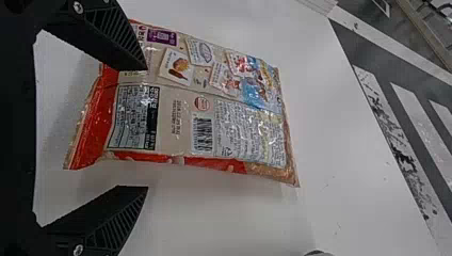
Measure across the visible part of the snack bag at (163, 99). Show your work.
Real size ≈ 20.2 cm
Edges: (90, 94), (283, 108)
Size in pixels = √((283 − 90)² + (108 − 94)²) = 194 px
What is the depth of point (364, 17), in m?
3.851
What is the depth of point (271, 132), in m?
0.246
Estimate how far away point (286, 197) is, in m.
0.272
